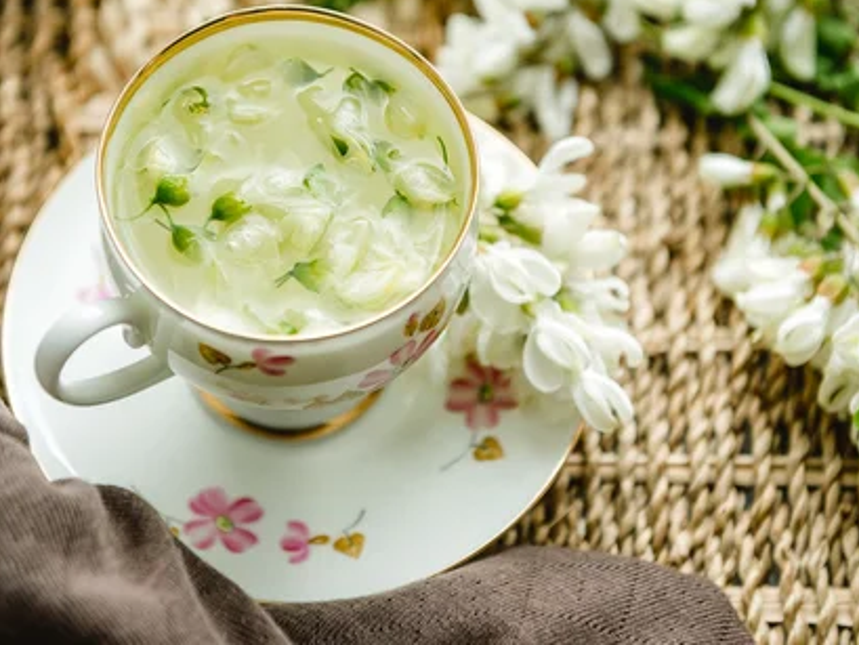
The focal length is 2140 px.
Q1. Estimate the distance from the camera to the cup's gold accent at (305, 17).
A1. Roughly 508 millimetres.

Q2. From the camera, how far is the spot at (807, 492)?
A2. Roughly 547 millimetres from the viewpoint.

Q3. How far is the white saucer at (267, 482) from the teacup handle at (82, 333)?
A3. Around 76 millimetres.

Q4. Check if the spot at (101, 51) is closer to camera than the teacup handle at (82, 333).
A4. No.

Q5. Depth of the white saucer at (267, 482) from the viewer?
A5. It's about 529 millimetres away.

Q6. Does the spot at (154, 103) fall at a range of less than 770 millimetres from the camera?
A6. Yes.

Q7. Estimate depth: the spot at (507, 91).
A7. Depth: 597 millimetres.

